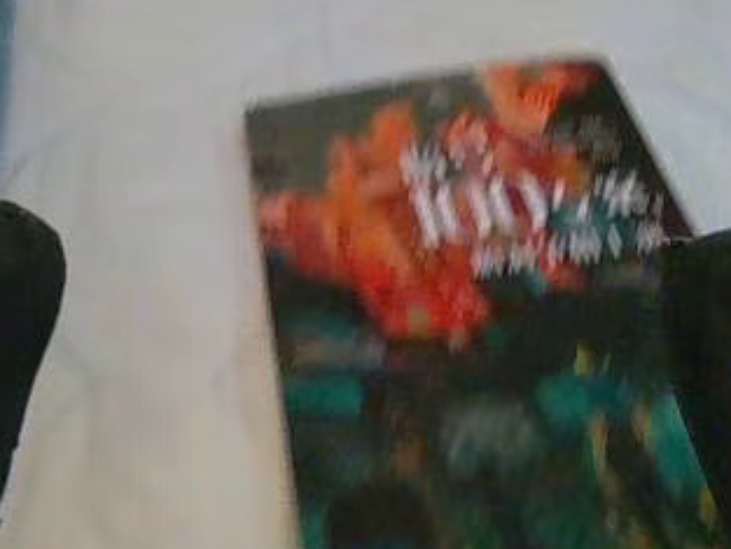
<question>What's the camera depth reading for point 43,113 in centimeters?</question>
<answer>37.5</answer>
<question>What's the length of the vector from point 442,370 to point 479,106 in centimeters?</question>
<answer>11.9</answer>
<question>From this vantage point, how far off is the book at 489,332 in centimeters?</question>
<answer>30.6</answer>
